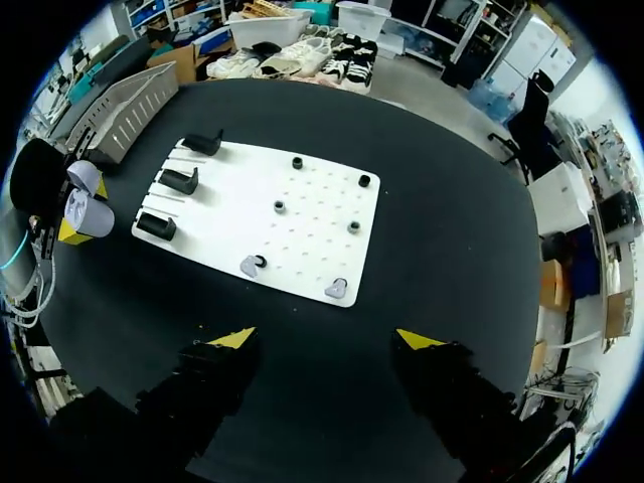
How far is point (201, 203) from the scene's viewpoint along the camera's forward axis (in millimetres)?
212

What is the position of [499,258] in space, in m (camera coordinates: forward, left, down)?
(0.248, -0.267, 0.008)

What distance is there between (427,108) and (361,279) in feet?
6.637

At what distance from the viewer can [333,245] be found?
8.52 inches

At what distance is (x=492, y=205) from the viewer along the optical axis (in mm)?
271

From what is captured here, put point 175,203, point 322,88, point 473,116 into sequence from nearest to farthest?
point 175,203, point 322,88, point 473,116

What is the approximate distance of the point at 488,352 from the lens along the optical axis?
21.2 centimetres

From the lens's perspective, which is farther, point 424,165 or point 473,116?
point 473,116

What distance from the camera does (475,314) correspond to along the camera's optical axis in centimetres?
22.3

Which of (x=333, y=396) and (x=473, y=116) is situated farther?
(x=473, y=116)

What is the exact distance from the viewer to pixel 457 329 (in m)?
0.216

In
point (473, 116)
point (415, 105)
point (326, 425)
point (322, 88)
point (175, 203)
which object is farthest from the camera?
point (473, 116)

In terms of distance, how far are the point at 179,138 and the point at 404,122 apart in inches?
14.52

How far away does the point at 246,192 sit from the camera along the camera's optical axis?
220 millimetres

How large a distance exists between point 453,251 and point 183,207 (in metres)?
0.340

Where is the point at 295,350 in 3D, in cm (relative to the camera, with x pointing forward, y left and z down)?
(19.5, 3.1, 9.8)

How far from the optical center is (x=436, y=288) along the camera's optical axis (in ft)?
0.738

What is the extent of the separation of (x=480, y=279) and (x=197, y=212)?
37.0cm

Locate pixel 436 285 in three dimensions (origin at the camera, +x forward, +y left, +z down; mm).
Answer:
(226, -130, 39)

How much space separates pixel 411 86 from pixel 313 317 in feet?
7.734

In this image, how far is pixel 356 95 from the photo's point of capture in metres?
0.297

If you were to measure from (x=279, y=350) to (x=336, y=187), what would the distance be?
186 mm

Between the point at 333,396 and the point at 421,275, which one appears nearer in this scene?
the point at 333,396
